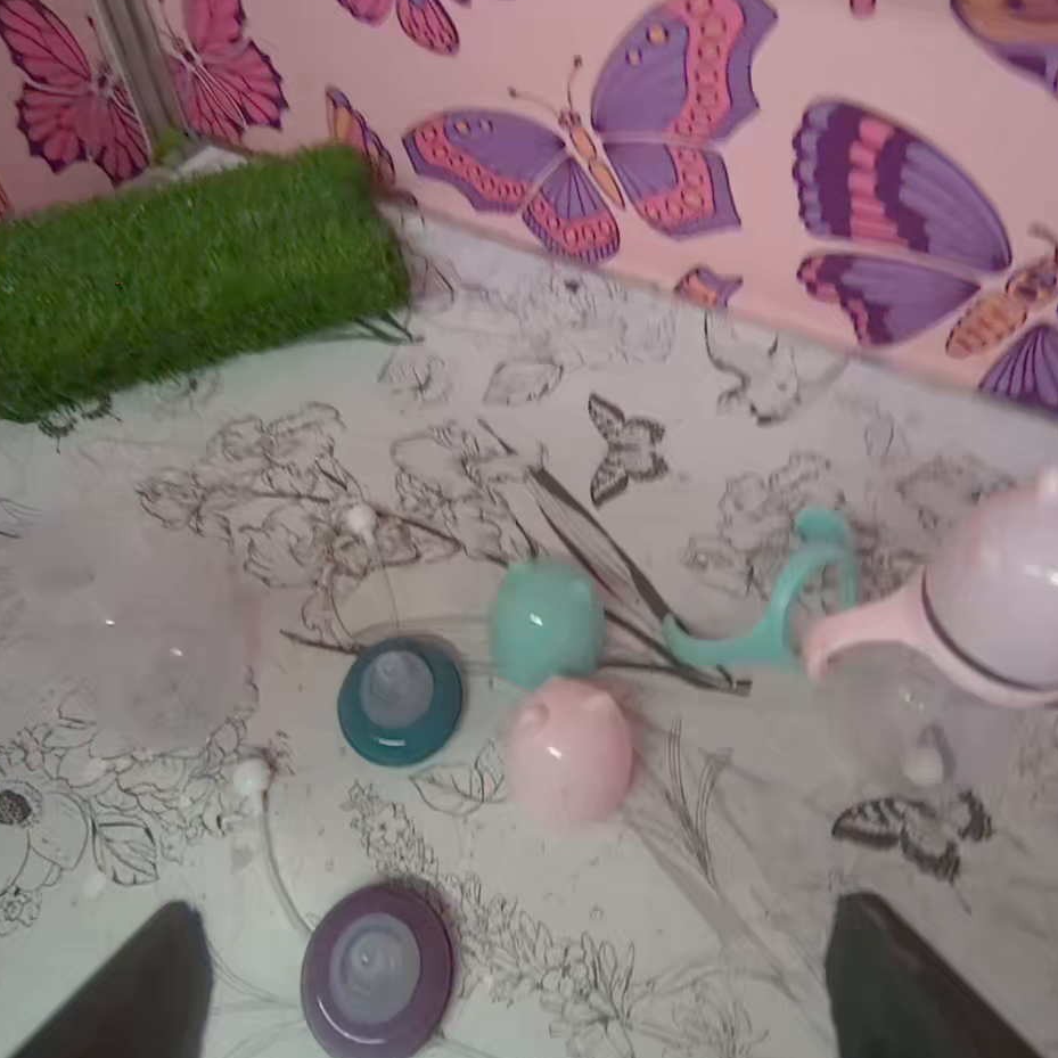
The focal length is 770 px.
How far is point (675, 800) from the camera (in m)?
0.40
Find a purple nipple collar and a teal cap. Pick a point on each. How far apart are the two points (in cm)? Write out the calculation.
Purple nipple collar: pixel (377, 977), depth: about 33.3 cm
Teal cap: pixel (548, 624), depth: about 41.5 cm
Gap in the image plane: about 15.2 cm
Depth gap = 41.5 - 33.3 = 8.2 cm
Straight-line distance = sqrt(gap in the image plane^2 + depth gap^2) = sqrt(15.2^2 + 8.2^2) = 17.3 cm
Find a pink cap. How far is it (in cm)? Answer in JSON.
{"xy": [1026, 596], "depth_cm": 27.6}
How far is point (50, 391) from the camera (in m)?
0.55
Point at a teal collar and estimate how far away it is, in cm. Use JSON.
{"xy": [400, 698], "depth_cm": 40.5}
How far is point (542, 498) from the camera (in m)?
0.52
